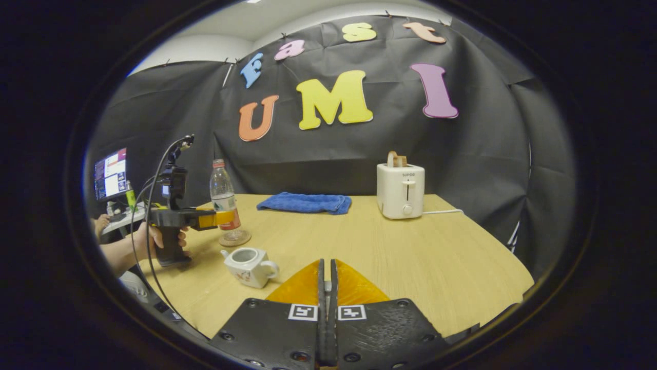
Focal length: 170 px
what's the real distance the spot at pixel 300,274 to the spot at pixel 341,139
a: 465 mm
b: 654 mm
b
How far is the spot at pixel 303,191 from me, looking through this camera?
a: 1451 mm
b: 801 mm
b
What distance is the spot at pixel 341,139 from the camera at?
a: 1254 mm
b: 676 mm
b
